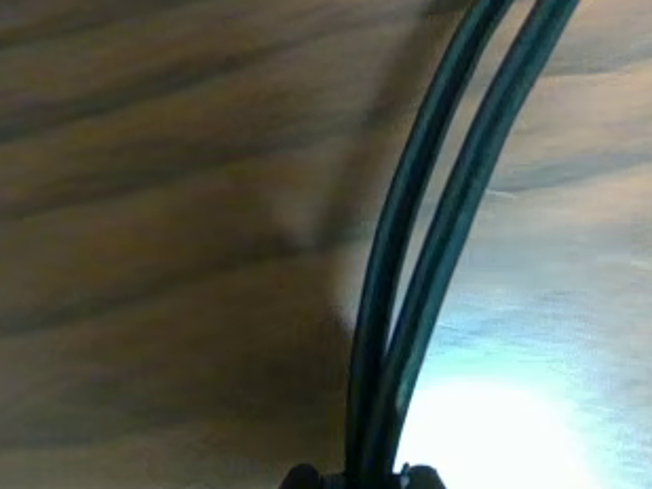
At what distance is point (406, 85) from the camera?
9.1cm

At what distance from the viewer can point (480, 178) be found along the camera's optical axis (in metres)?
0.091

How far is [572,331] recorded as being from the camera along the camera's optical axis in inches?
4.01

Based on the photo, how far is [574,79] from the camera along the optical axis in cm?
9.4

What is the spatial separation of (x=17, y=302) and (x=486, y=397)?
0.220ft

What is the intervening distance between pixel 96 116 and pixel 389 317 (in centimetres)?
4.6

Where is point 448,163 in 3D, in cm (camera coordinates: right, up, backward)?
(1.7, 1.1, -9.3)

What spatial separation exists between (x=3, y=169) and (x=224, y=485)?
53mm

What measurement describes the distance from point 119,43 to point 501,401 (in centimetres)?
7.3

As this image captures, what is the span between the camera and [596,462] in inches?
4.23

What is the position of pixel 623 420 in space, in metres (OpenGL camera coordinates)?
(0.048, -0.028, -0.106)

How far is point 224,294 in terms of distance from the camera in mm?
94

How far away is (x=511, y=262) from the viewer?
0.322 feet

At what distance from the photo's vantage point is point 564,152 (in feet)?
0.314

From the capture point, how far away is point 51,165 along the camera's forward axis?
8.8cm

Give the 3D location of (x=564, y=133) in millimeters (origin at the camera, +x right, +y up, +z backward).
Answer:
(34, 16, -95)
